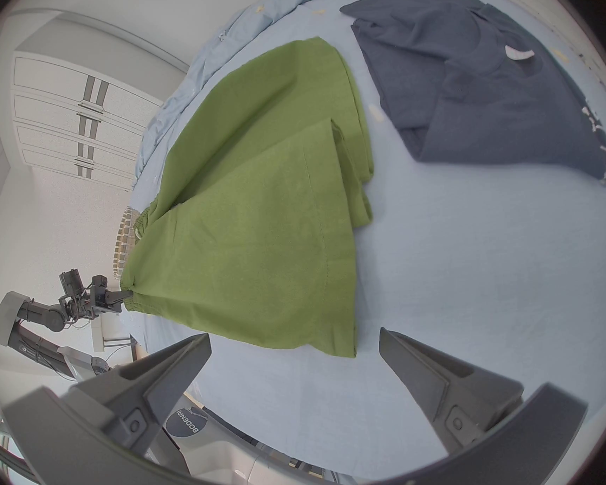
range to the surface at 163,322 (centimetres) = 30.7
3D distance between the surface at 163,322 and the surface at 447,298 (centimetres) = 46.5
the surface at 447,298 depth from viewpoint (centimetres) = 9.5
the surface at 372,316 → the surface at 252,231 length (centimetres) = 11.1
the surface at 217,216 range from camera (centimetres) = 15.8
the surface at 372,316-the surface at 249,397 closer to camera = surface at 372,316
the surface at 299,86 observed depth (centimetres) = 19.3
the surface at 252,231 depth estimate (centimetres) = 14.3
